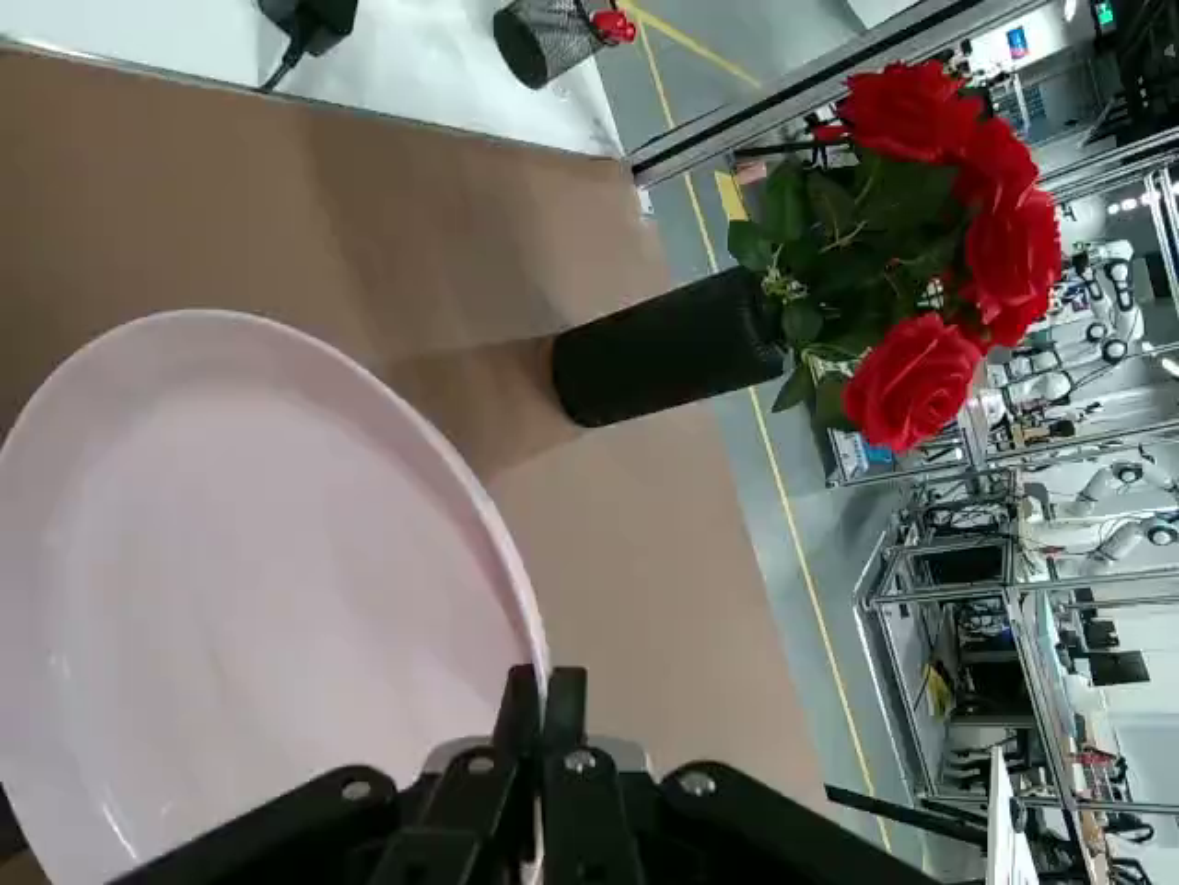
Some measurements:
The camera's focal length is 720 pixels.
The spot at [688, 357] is 133 millimeters above the table.
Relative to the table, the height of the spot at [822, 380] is 225 millimeters.
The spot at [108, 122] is 0 millimeters above the table.
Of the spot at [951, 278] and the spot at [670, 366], the spot at [670, 366] is lower.
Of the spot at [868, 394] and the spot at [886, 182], the spot at [868, 394] is lower.
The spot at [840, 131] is 284 millimeters above the table.
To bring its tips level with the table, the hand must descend 262 millimeters.
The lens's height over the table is 366 millimeters.
